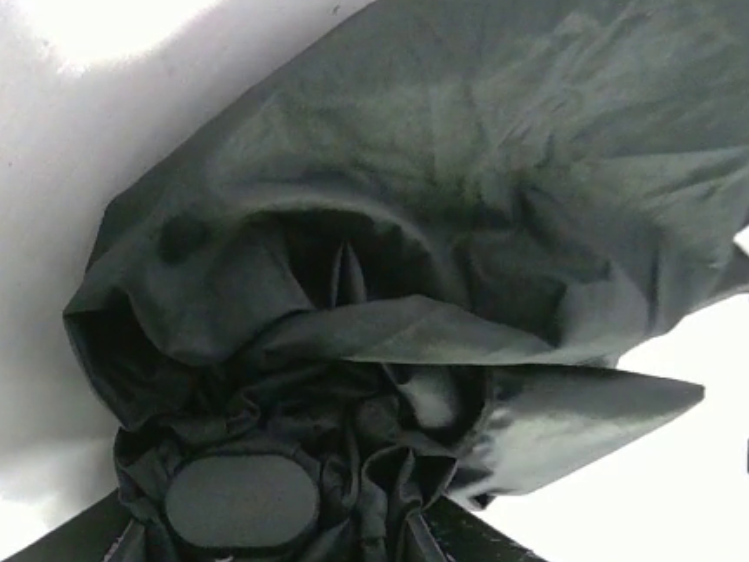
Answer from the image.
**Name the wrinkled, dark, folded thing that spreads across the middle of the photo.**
A piece of dark fabric

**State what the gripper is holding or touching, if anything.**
The gripper seems to be touching the bunched dark fabric at the bottom of the view.

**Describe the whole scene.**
A large piece of crumpled dark grey-green fabric lies in folds across a white surface. At the bottom of the view, a dark rounded shape is surrounded by bunched black material. The white surface is very bright in places, especially at the right and the upper left.

